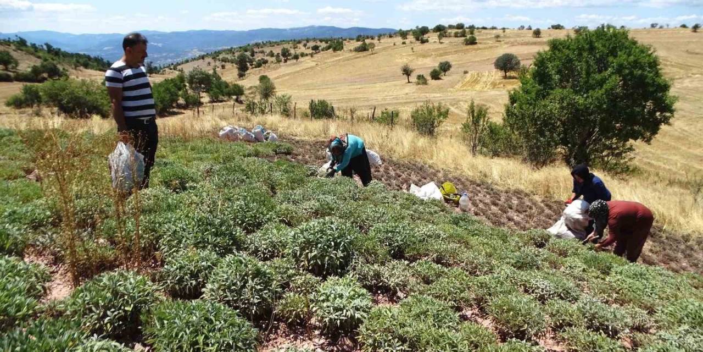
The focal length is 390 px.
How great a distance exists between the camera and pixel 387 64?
6297 cm

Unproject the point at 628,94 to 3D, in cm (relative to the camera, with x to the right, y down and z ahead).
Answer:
(1067, -314, 1492)

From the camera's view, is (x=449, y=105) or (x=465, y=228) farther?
(x=449, y=105)

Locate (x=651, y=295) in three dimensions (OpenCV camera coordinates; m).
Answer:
(2.96, 1.18, 3.81)

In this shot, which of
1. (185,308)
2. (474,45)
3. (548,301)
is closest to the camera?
(185,308)

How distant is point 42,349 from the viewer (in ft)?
6.40

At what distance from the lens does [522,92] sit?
58.5ft

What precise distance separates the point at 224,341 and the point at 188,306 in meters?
0.39

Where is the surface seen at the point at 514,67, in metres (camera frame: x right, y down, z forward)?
(20.47, -13.57, 48.69)

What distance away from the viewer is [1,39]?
6006cm

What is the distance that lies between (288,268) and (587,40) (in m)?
17.6

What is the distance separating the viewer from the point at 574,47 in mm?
16141

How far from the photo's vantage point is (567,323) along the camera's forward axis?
10.8 feet

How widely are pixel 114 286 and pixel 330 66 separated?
219ft

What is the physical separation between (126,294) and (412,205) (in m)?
4.27

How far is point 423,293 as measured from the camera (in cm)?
352

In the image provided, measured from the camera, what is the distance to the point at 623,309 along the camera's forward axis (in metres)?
3.47

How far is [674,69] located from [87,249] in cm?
5462

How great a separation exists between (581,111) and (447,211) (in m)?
11.1

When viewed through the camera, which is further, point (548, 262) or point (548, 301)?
point (548, 262)

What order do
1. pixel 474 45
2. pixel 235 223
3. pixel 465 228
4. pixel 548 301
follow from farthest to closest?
1. pixel 474 45
2. pixel 465 228
3. pixel 235 223
4. pixel 548 301

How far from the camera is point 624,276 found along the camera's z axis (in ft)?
13.7

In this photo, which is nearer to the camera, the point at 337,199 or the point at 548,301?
the point at 548,301
